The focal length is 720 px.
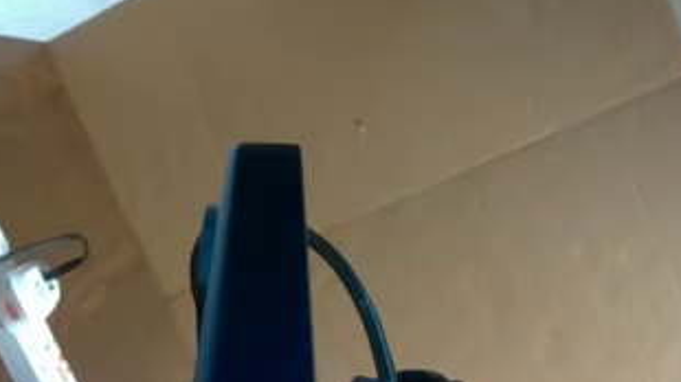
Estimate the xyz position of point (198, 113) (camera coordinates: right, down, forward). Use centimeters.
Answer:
(-19.9, -10.9, 98.2)

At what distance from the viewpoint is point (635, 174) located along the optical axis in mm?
962

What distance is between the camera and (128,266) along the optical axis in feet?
3.138

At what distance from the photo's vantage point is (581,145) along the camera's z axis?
0.960 metres

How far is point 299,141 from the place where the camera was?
0.979 metres

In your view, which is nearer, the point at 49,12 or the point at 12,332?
the point at 12,332

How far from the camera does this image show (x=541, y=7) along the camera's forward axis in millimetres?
933

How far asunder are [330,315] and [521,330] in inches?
10.15

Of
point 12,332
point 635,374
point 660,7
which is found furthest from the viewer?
point 635,374

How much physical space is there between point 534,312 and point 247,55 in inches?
20.45

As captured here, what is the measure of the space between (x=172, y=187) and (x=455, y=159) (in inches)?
15.47

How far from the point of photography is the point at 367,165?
978 mm

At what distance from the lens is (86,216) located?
896 millimetres

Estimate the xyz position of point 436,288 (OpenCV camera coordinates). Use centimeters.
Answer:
(12.6, 13.3, 99.8)

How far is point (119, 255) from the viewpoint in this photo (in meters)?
0.945

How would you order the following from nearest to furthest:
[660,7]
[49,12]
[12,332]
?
[12,332] → [49,12] → [660,7]

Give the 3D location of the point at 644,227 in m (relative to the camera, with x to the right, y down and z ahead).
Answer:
(0.387, 0.047, 0.972)

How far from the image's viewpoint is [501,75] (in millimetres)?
950

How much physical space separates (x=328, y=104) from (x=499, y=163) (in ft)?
0.779

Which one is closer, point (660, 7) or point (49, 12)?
point (49, 12)

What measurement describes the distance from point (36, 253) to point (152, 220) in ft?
0.948

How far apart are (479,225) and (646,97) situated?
0.846 ft

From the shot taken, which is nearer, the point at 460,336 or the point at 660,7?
the point at 660,7
